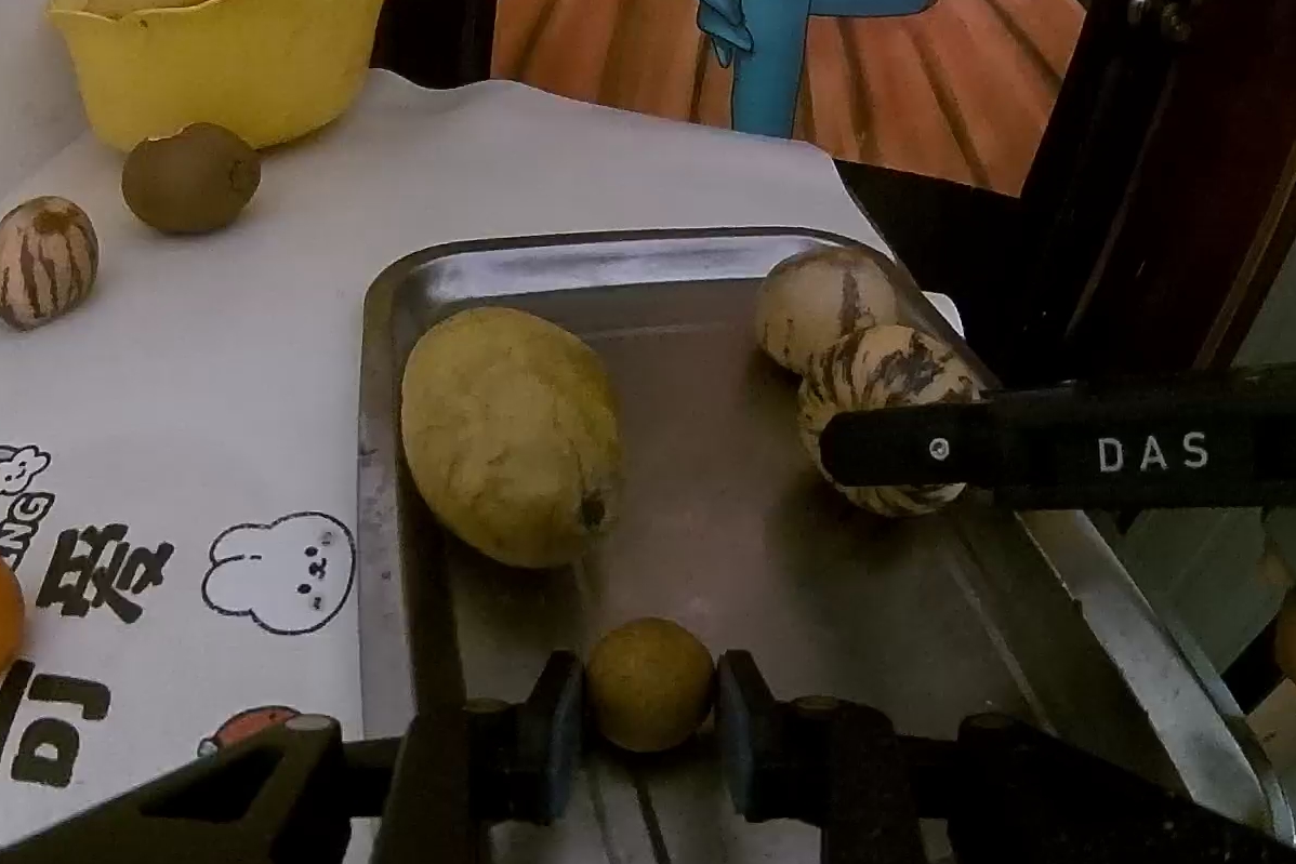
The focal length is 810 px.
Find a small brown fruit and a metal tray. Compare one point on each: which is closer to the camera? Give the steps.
Small brown fruit: at (650, 686), depth: about 14.5 cm
Metal tray: at (1151, 626), depth: about 18.5 cm
Depths: 14.5 < 18.5
Answer: small brown fruit
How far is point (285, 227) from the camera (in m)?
0.311
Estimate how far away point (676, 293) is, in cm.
30.0
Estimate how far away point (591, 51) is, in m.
0.673
